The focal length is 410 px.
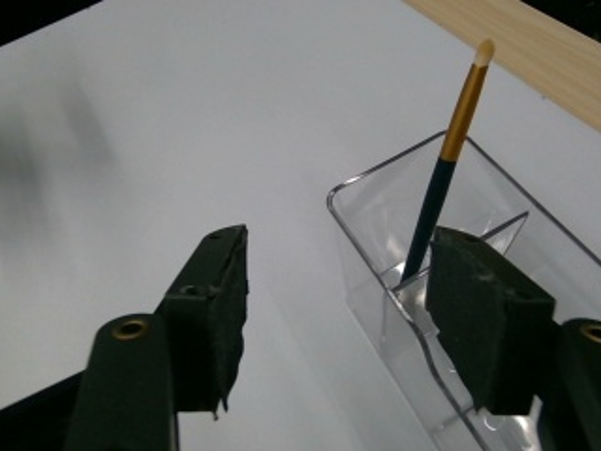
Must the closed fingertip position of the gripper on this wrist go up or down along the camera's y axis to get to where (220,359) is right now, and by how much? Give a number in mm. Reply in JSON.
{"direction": "down", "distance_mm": 18}

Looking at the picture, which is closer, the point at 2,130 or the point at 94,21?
the point at 2,130

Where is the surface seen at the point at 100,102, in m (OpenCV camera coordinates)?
(-0.183, -0.113, 0.371)

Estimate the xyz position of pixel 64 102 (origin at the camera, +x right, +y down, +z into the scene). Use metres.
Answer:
(-0.221, -0.116, 0.380)

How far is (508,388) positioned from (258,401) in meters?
0.168

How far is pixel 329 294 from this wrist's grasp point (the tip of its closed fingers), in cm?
13.3

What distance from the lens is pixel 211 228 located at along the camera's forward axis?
0.917 ft

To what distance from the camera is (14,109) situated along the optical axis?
0.386 metres

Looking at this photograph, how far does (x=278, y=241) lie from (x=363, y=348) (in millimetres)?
86

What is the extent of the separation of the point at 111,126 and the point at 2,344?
189 mm

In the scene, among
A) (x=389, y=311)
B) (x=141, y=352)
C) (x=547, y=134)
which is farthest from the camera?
(x=547, y=134)

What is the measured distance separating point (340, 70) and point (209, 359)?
31.2 cm

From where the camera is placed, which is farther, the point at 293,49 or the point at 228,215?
the point at 293,49

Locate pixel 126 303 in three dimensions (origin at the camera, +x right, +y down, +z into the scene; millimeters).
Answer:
(-112, 50, 261)

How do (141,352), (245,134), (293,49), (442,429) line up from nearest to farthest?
(141,352), (442,429), (245,134), (293,49)

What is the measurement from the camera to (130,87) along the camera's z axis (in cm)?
37.5

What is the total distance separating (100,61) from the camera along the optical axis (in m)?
0.403

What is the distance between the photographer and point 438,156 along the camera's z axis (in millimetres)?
161

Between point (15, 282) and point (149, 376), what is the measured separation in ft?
0.958

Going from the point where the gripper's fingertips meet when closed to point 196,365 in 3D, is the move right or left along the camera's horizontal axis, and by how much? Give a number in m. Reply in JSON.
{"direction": "left", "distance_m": 0.027}

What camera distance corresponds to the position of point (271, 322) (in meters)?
0.238

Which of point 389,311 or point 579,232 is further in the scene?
point 579,232

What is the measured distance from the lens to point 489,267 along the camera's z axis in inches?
3.14

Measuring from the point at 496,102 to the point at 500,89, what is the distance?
1.4 cm

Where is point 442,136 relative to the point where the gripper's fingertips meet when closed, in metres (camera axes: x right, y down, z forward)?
(0.047, -0.041, 0.046)

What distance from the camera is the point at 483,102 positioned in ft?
0.981

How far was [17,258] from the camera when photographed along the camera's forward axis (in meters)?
0.296
